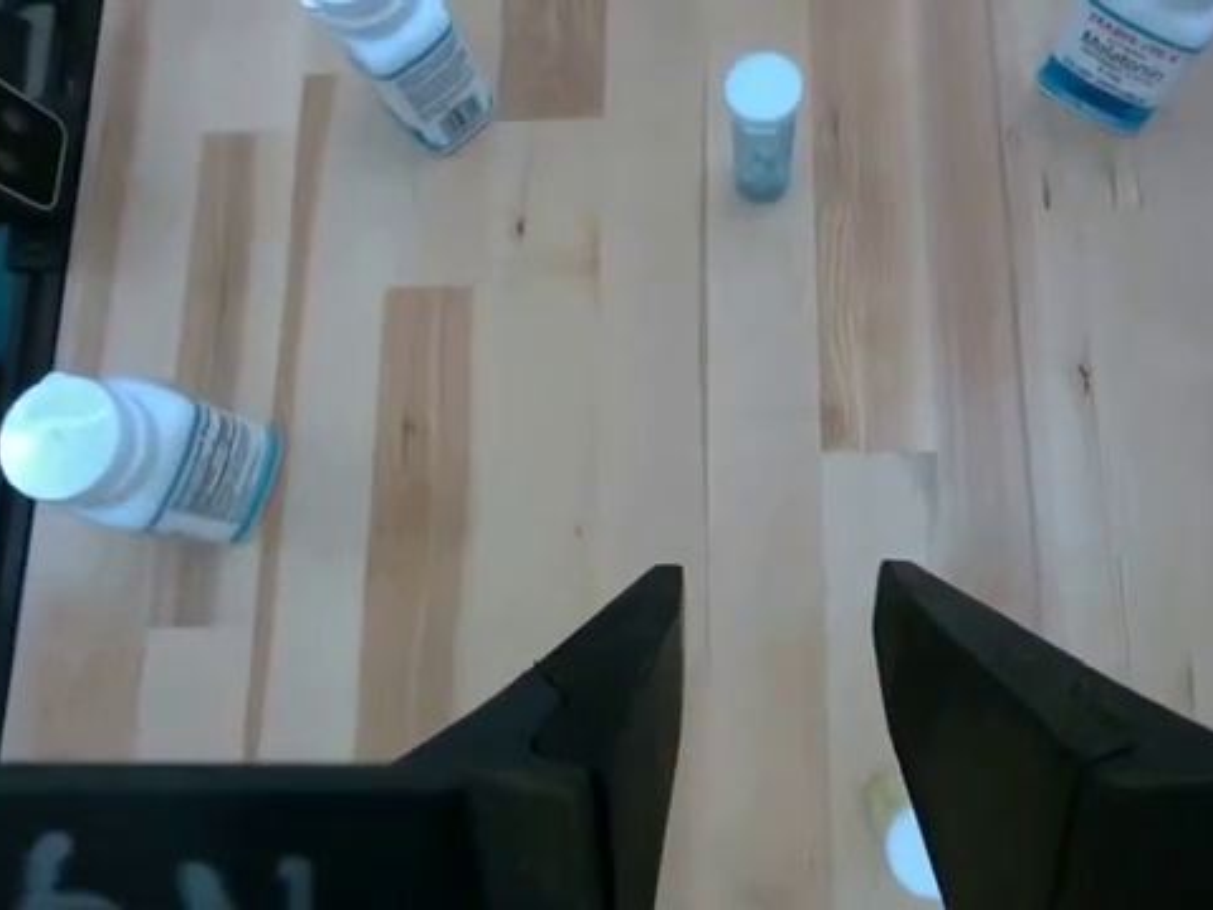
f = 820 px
Query: What does the white cap @ [64, 430] measure across? [cm] Number only.
Result: 3.9
Query: Can you tell whether the bottle @ [125, 453] is broader than 3.5 centimeters?
Result: yes
